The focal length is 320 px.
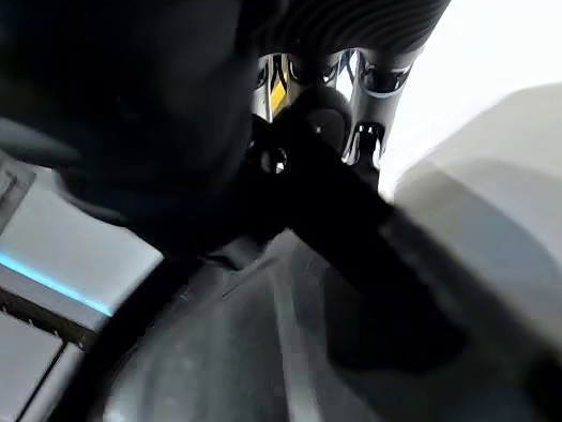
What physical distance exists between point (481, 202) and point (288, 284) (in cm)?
5.7

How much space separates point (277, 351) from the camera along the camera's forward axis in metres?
0.074

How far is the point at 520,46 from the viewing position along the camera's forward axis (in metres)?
0.146

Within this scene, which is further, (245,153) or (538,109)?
(538,109)

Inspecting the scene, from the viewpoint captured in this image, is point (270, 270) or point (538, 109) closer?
point (270, 270)

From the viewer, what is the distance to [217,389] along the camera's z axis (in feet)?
0.243

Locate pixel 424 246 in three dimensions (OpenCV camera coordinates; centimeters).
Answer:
(3.5, 0.9, 7.7)

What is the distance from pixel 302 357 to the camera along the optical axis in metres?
0.071

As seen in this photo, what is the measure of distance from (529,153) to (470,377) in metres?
0.084

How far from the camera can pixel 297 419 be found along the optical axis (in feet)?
0.211

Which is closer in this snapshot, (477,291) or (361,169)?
(477,291)

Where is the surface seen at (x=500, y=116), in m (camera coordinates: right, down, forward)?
(0.088, -0.038, 0.128)

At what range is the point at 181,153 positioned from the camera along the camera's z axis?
6.0cm

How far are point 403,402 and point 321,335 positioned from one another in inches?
0.80

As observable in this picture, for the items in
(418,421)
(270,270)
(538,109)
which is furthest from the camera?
(538,109)

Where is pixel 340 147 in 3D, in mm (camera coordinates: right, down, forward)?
(19, -20, 99)

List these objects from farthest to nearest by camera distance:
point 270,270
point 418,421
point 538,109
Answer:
point 538,109 > point 270,270 > point 418,421

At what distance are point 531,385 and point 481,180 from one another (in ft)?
0.265

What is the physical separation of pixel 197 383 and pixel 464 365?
5.8 centimetres

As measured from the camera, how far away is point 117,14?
0.042 metres

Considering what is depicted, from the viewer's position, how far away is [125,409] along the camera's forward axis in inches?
3.01

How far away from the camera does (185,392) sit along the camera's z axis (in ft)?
0.246

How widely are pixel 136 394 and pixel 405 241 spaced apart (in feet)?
0.246
